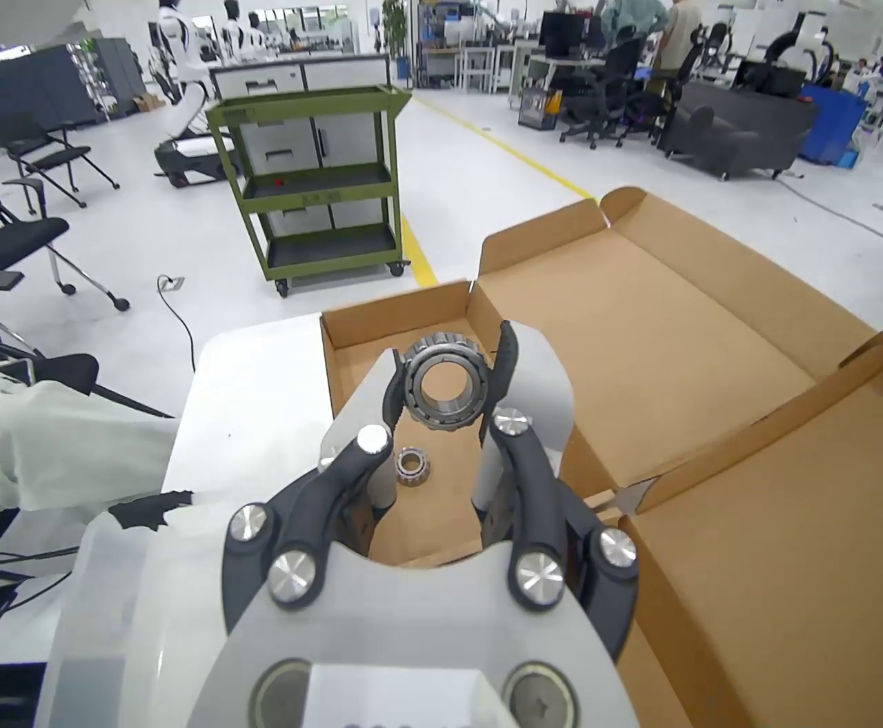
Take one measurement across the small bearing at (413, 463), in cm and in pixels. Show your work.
Actual span ~ 3.7 cm
Opposite edges: (413, 447), (413, 486)
Span in the image = 486 - 447 = 39 px
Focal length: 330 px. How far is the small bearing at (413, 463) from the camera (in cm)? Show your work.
Distance = focal length * actual span / span in the image = 330 * 3.7 / 39 = 31.3 cm
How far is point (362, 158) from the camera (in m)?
1.49
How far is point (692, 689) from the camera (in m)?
0.19
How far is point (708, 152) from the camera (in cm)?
260.5
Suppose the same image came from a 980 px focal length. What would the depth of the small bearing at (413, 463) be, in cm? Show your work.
Distance = focal length * actual span / span in the image = 980 * 3.7 / 39 = 93.0 cm
